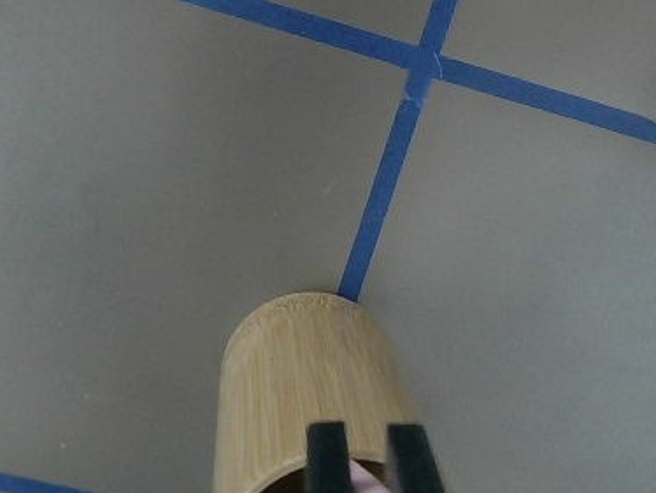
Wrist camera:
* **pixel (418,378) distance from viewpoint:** 38.6 cm.
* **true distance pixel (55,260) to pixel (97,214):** 2.8 cm.
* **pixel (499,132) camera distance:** 35.3 cm.
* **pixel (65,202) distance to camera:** 34.4 cm.
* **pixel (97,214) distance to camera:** 34.7 cm.
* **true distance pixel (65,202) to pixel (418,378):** 17.7 cm.
